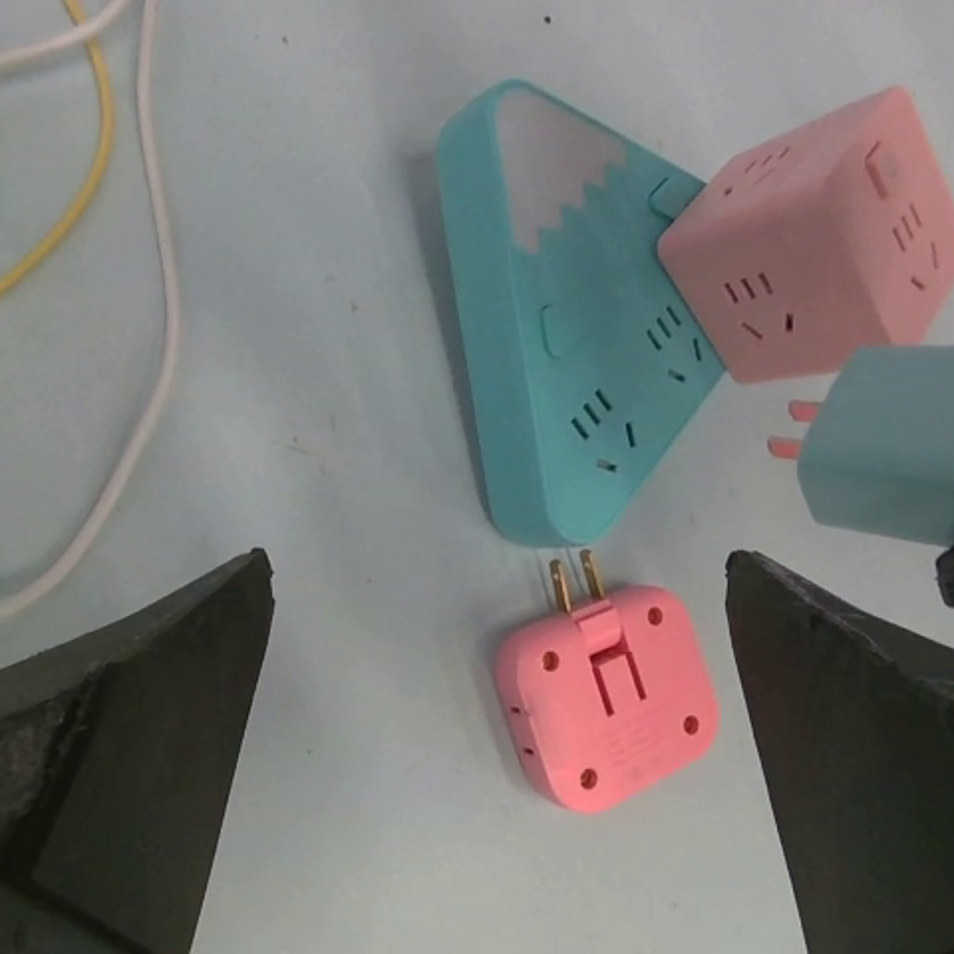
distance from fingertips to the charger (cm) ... 8.9
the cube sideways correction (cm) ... 8.5 to the right
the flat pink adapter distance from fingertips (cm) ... 10.2
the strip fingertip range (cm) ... 9.7
